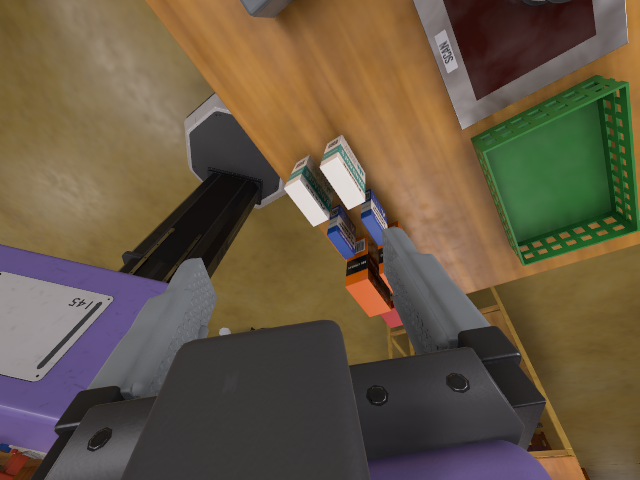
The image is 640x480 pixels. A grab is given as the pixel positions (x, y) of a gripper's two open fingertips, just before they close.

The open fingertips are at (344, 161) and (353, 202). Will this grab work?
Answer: No

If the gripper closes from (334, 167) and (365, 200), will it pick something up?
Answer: No

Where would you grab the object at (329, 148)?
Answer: [[324, 187], [368, 167]]

